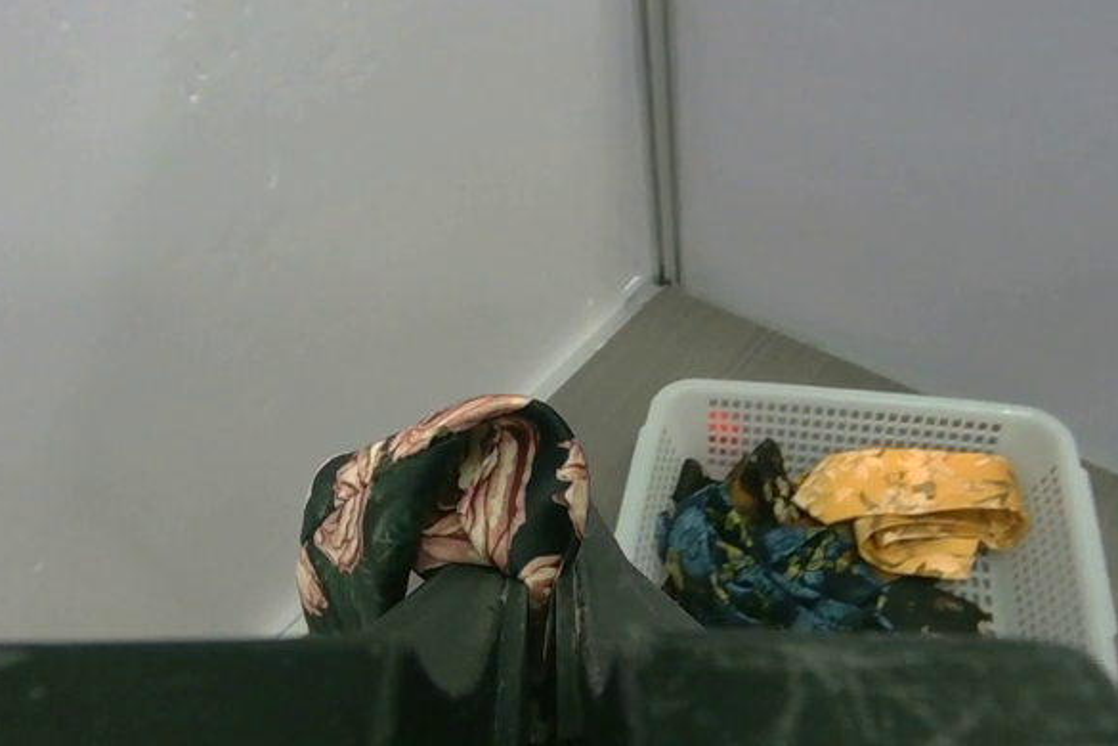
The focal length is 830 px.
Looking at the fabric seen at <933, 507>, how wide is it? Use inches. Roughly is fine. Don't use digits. Four inches
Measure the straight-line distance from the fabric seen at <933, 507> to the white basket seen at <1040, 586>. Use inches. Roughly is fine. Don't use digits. Four inches
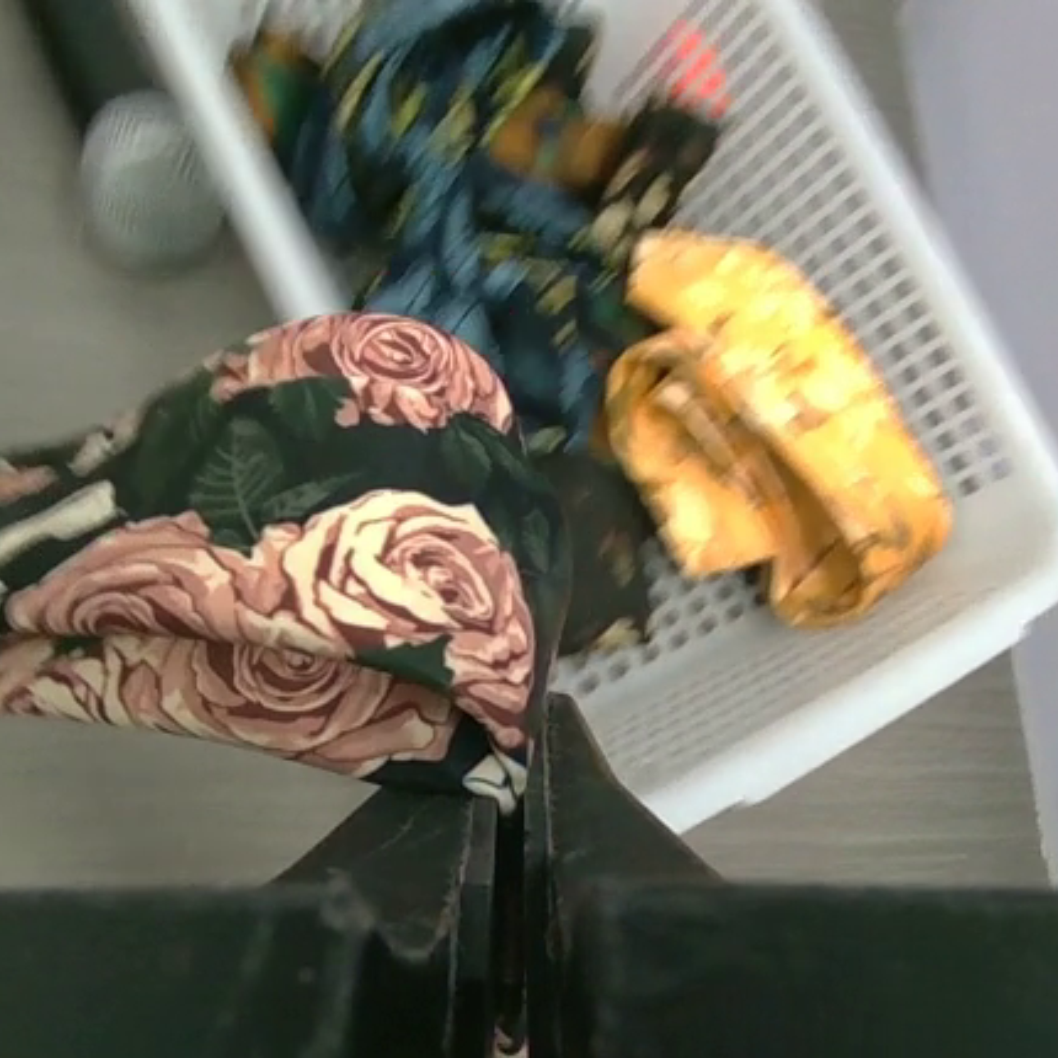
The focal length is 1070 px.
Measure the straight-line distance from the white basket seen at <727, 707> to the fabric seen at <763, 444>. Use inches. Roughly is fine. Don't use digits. Four inches
